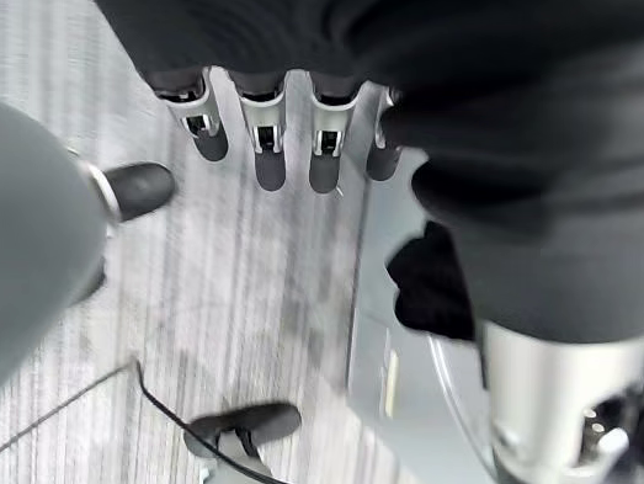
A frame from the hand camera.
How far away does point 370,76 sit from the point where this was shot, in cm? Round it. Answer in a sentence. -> Seen from the camera, point 370,76 lies at a depth of 7 centimeters.
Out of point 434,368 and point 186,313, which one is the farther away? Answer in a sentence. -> Comparing point 434,368 with point 186,313, the object at greater depth is point 186,313.
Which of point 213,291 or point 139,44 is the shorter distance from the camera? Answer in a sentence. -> The nearer to the camera, of point 213,291 and point 139,44, is point 139,44.
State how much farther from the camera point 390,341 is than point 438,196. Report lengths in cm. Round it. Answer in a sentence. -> From the camera, point 390,341 is more distant than point 438,196 by 49 centimeters.
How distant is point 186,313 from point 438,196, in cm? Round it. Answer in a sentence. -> The estimated distance from point 186,313 to point 438,196 is 55 centimeters.
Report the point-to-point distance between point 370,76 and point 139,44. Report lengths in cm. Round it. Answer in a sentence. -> Taking depth into account, point 370,76 and point 139,44 are 5 centimeters apart.
